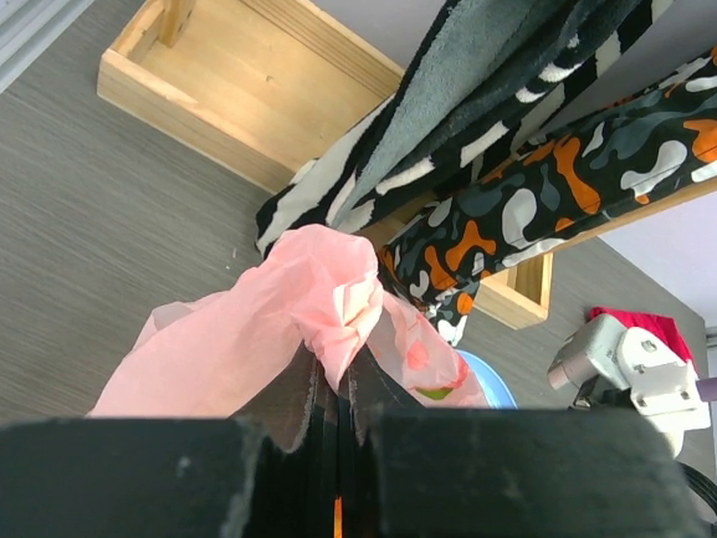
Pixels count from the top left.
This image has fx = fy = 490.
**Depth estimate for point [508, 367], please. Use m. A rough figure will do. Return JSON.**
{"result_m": 0.63}

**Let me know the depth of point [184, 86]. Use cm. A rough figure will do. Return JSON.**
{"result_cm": 51}

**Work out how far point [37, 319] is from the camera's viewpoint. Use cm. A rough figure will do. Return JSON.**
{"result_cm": 37}

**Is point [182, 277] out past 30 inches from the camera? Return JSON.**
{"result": false}

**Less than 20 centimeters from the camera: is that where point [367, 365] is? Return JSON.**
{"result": true}

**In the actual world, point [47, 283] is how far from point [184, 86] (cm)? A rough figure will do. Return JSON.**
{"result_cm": 25}

